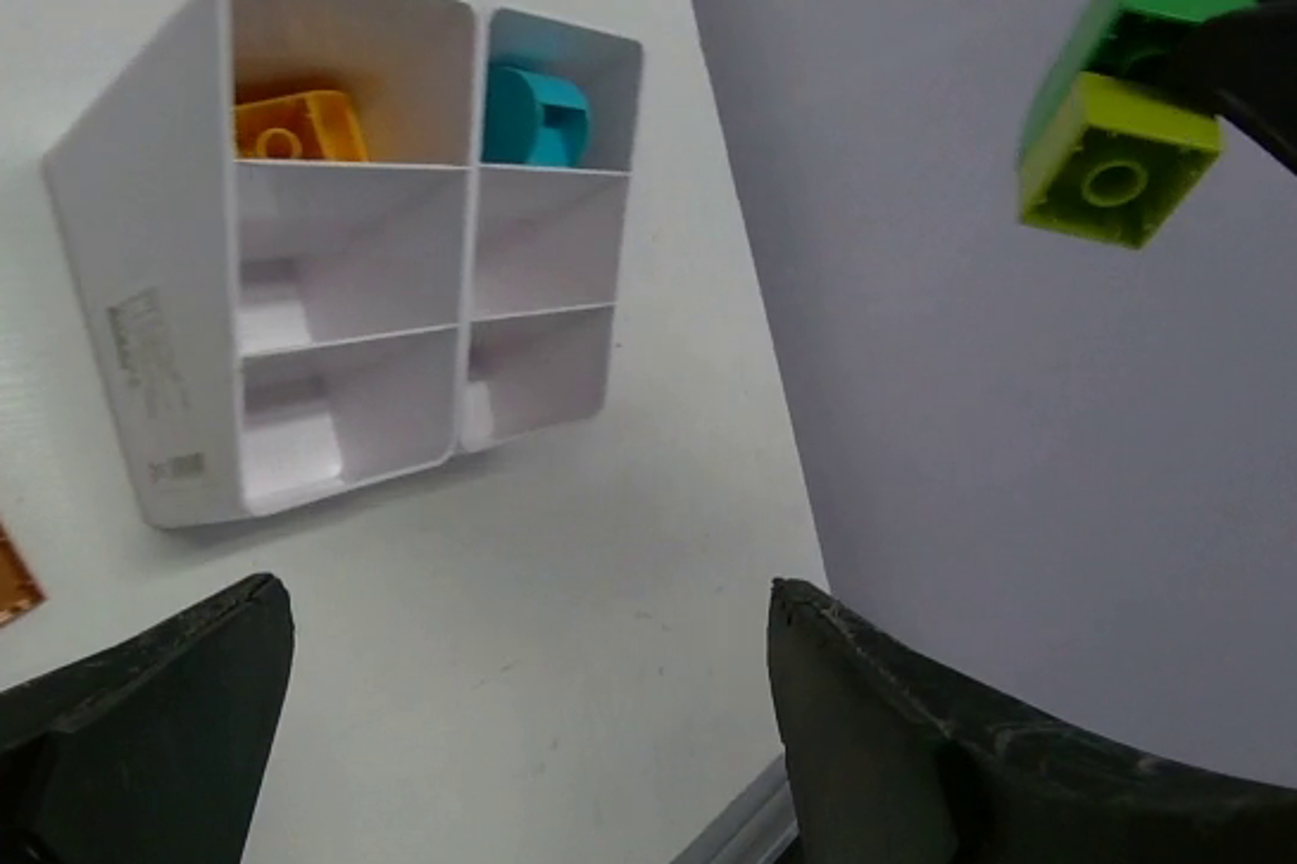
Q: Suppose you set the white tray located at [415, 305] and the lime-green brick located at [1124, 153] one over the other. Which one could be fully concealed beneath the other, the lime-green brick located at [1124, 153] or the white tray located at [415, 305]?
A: the lime-green brick
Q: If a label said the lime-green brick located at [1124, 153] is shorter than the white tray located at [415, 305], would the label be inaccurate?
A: no
